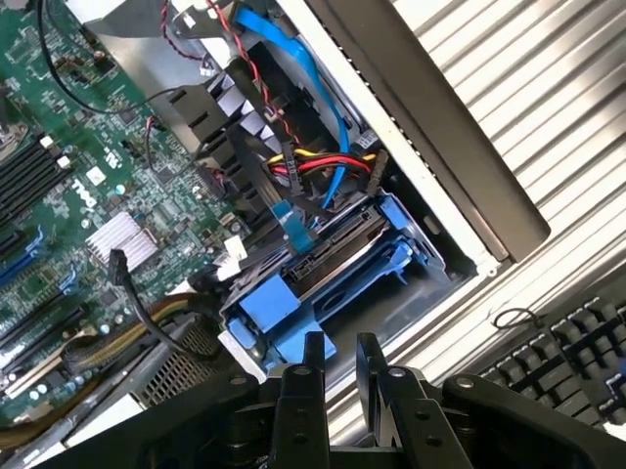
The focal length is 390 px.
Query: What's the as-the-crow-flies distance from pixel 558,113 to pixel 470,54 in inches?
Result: 4.2 inches
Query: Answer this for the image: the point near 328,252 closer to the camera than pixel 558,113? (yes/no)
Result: Yes
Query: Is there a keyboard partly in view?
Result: Yes, at the lower right.
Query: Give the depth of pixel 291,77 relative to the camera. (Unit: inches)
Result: 10.0 inches
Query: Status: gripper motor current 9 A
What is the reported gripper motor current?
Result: 9 A
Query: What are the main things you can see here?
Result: An open computer case, a green circuit board, cables, blue plastic drive brackets, a keyboard and black gripper fingers.
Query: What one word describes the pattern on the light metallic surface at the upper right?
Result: Ridged
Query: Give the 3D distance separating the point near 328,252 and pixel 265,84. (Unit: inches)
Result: 4.7 inches
